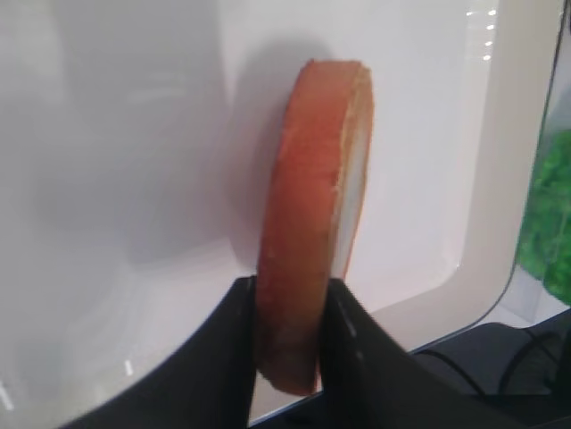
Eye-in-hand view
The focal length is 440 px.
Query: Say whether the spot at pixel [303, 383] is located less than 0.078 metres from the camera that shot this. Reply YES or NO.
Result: NO
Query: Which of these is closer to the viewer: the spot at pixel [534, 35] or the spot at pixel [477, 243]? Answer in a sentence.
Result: Depth-wise, of the spot at pixel [534, 35] and the spot at pixel [477, 243], the nearer is the spot at pixel [534, 35].
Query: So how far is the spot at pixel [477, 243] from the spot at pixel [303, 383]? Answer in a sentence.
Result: The spot at pixel [477, 243] and the spot at pixel [303, 383] sit about 0.16 metres from each other.
